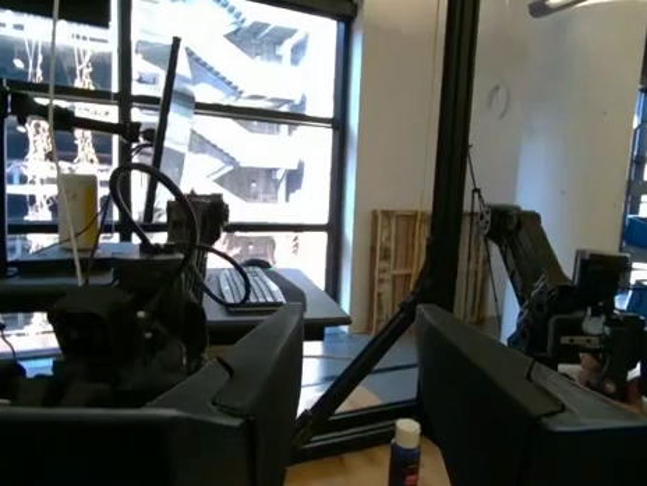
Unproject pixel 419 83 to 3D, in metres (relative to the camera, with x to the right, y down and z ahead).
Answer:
(0.727, -1.218, 3.454)

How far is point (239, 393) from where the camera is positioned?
6.3 cm

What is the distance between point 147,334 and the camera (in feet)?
1.118

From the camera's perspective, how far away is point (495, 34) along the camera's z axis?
3.209m

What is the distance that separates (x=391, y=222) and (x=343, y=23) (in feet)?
5.153

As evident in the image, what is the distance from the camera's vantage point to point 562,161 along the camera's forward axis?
3.111 m

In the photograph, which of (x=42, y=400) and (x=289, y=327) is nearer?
(x=289, y=327)

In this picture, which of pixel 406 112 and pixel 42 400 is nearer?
pixel 42 400

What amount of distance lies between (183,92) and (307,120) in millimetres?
2586

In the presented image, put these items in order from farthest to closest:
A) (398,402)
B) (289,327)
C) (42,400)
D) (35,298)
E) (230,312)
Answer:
(230,312) → (35,298) → (398,402) → (42,400) → (289,327)

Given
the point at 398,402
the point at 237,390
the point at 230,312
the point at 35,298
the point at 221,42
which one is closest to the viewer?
the point at 237,390

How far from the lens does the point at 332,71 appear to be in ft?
11.452

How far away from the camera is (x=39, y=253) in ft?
3.255

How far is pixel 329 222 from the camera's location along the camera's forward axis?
3685 millimetres

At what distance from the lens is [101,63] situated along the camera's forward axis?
2918mm

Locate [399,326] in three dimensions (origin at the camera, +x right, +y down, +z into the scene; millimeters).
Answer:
(105, 115, 625)

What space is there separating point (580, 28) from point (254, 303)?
3124mm

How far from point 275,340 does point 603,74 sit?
358.6cm

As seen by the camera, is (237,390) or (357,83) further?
(357,83)

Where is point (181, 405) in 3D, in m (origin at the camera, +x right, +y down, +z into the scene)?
(-0.019, 0.022, 0.060)

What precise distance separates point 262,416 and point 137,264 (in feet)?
1.152

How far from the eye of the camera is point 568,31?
303.4cm

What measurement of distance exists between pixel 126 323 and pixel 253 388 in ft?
1.007
